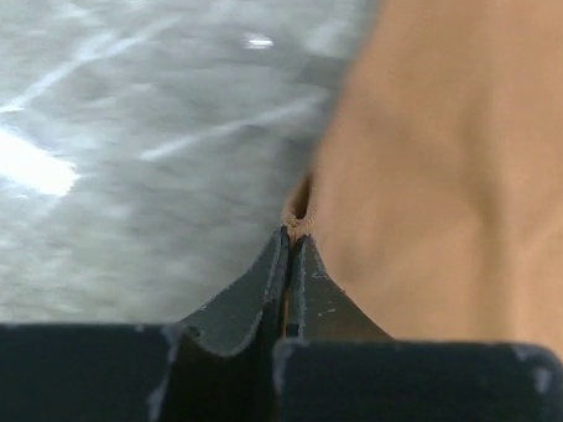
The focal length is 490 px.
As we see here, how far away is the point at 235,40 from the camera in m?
0.19

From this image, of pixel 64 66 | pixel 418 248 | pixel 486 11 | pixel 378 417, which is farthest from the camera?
pixel 418 248

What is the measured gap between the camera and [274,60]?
7.84 inches

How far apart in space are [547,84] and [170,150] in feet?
0.61

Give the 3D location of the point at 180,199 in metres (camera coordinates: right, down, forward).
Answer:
(-0.043, -0.005, 0.212)

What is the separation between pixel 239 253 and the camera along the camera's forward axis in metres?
0.23

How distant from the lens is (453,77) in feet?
0.71

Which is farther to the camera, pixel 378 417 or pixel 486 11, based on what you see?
pixel 486 11

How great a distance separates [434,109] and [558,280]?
13.9 cm

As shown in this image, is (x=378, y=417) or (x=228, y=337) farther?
(x=228, y=337)

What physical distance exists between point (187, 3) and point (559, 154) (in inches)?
7.92

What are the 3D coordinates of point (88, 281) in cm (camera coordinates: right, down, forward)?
(-8.3, 3.0, 21.6)

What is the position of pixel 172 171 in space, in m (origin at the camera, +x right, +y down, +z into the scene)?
(-0.045, -0.017, 0.206)

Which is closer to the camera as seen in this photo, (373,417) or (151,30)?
(373,417)

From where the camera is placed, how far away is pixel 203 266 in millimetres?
225

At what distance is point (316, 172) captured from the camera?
8.68 inches

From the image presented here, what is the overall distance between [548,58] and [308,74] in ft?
0.40

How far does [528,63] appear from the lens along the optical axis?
224 mm

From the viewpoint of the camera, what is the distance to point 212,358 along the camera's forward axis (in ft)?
0.14

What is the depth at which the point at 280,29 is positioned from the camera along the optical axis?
0.20 metres

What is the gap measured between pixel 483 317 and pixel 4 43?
10.17 inches

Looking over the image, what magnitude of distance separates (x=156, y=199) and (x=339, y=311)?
0.456 feet

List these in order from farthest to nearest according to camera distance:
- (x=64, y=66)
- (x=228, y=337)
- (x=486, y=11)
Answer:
(x=486, y=11), (x=64, y=66), (x=228, y=337)
